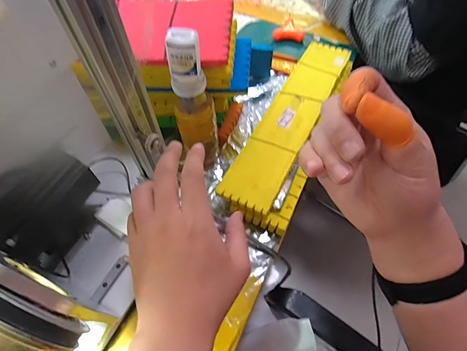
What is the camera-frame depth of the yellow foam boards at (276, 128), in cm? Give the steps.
Edge pixels: (323, 43), (249, 222)
Real size parallel to the image plane ≈ 29.8 cm
Size in the image = sqrt((323 - 249)^2 + (222 - 43)^2) = 194 px
Focal length ≈ 320 px
Distance from the camera = focal length * real size / size in the image = 320 * 29.8 / 194 = 49.2 cm
